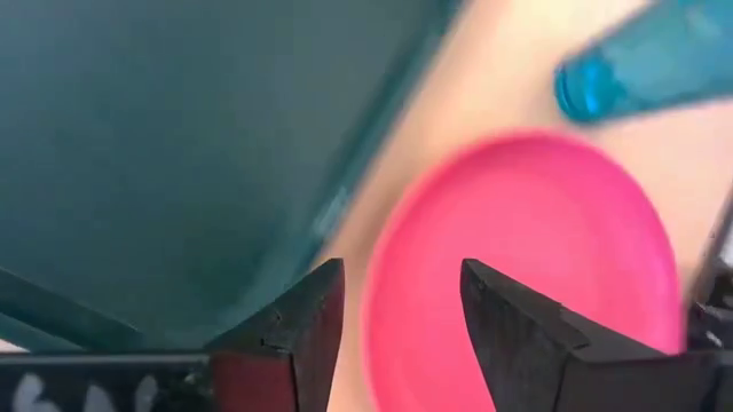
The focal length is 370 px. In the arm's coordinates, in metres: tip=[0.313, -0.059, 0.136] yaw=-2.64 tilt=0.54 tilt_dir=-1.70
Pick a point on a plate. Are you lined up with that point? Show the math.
Plate: pixel (521, 258)
Spot straight below the gripper: (312, 256)
Offset right in the image ≈ 0.170 m
Offset up in the image ≈ -0.004 m
Image right, in the arm's axes = (cos(yaw), sin(yaw)) = (cos(-2.64), sin(-2.64)) = (-0.877, -0.481)
Image up, in the arm's axes = (-sin(yaw), cos(yaw)) = (0.481, -0.877)
Move = offset right × image right + offset up × image up = 0.170 × (-0.877, -0.481) + (-0.004) × (0.481, -0.877) = (-0.151, -0.078) m
New position = tip + move = (0.313, -0.059) + (-0.151, -0.078) = (0.162, -0.137) m
Length of the move = √((-0.151)² + (-0.078)²) = 0.170 m
Lined up (within 0.02 m)? 0.170 ≥ 0.02, so no
